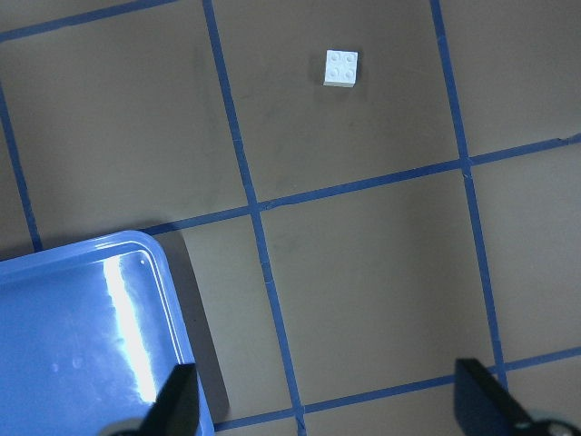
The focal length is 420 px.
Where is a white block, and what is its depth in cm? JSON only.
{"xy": [341, 63], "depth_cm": 43.3}
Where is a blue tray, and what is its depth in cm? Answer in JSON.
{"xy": [93, 336], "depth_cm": 47.7}
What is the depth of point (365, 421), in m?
0.488
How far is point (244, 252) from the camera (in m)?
0.470
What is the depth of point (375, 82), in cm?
45.4
